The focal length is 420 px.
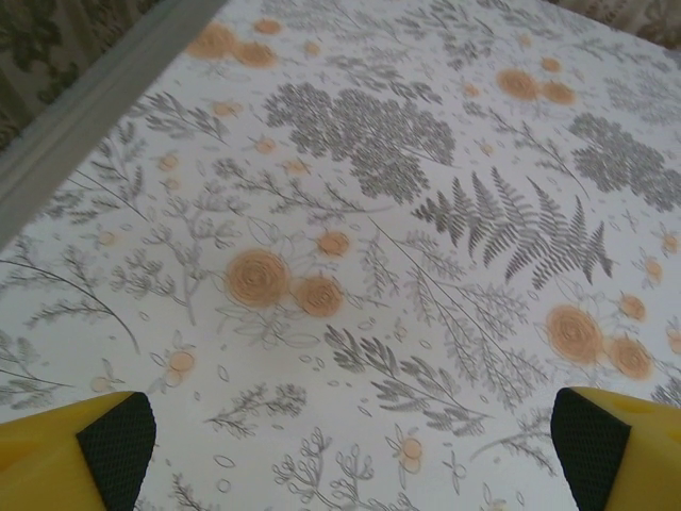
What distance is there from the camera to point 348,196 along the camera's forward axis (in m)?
0.302

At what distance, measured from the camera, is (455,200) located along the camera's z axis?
0.316 metres

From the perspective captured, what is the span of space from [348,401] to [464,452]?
7.3cm

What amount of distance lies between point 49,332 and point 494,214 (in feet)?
0.991

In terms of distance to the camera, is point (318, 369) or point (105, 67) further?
point (105, 67)

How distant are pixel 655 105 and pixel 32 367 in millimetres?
553

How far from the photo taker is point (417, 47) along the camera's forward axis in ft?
1.273

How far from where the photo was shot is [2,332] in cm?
22.6

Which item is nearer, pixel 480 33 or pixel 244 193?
pixel 244 193

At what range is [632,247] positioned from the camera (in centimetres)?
32.3

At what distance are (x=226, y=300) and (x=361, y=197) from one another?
0.121 metres

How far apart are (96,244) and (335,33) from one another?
27.4cm

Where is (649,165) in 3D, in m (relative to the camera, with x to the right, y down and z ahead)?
(0.273, -0.081, 0.367)

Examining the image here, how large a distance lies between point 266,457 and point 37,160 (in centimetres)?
24.5

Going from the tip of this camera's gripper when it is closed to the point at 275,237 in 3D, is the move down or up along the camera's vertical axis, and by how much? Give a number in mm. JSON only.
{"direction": "up", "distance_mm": 47}

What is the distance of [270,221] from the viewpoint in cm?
28.3

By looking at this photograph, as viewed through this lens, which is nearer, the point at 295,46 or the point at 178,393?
the point at 178,393

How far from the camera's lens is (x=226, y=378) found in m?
0.234

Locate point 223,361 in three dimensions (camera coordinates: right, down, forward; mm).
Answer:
(-69, 61, 238)

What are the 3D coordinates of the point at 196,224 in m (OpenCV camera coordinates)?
(-0.098, -0.021, 0.273)

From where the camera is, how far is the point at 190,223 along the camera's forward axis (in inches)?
10.75

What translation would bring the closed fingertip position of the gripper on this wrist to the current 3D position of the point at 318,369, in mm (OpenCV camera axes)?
(-17, 33, 151)

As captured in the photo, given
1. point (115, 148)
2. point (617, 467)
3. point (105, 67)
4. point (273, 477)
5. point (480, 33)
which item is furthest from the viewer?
point (480, 33)

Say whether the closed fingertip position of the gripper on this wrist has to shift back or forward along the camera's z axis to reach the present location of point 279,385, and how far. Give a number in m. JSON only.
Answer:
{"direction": "forward", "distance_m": 0.143}

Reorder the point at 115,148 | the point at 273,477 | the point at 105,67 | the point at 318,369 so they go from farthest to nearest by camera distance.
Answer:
the point at 105,67, the point at 115,148, the point at 318,369, the point at 273,477

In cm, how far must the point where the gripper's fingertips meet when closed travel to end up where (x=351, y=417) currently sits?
15.3

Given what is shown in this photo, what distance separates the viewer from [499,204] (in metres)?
0.321
